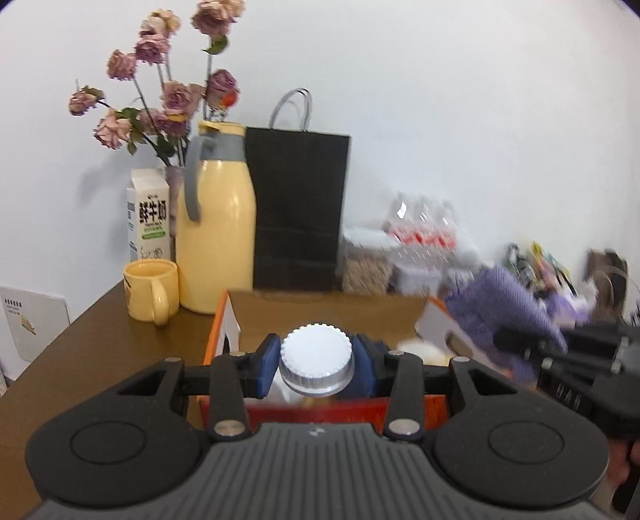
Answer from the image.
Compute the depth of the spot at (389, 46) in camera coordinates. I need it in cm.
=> 58.9 cm.
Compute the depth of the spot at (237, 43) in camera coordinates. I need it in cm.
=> It's 55.4 cm away.
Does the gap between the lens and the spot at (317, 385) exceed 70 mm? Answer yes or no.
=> yes
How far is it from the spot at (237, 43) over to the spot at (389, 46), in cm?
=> Somewhere around 37.9 cm.
